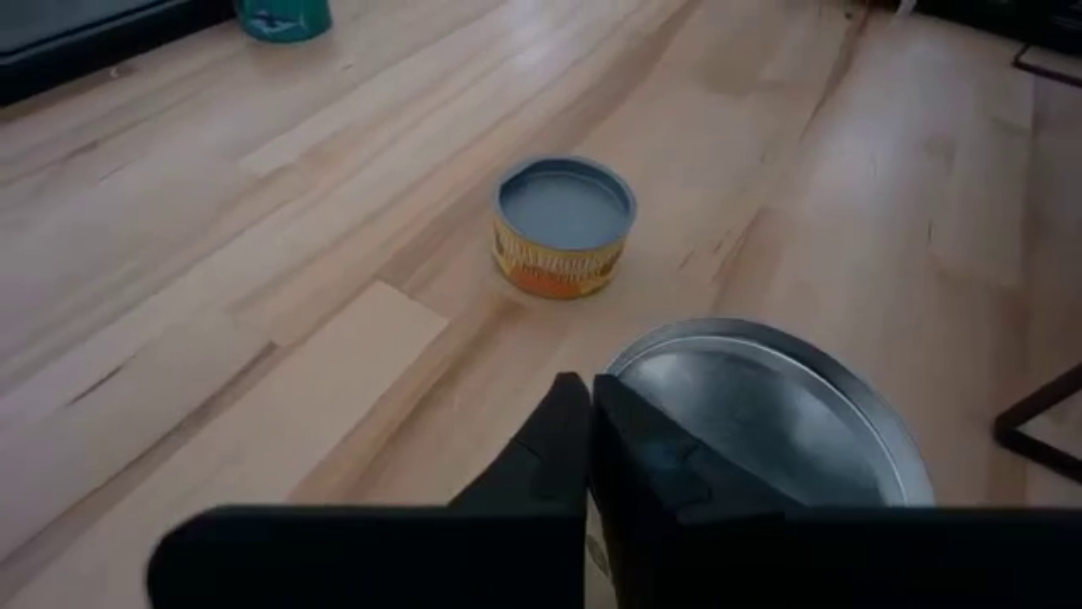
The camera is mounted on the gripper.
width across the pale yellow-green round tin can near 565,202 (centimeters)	6.0
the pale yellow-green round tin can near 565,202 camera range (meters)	0.250
